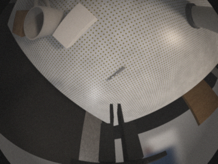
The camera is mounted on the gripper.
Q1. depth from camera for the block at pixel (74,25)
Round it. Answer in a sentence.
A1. Seen from the camera, the block at pixel (74,25) lies at a depth of 12 cm.

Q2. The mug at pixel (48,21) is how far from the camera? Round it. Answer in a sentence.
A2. The distance from the camera to the mug at pixel (48,21) is 8 cm.

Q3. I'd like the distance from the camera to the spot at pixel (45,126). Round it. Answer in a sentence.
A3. The camera is separated from the spot at pixel (45,126) by 34 cm.

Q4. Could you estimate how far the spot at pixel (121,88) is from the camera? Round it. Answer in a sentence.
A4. In camera coordinates, the spot at pixel (121,88) has a depth of 26 cm.

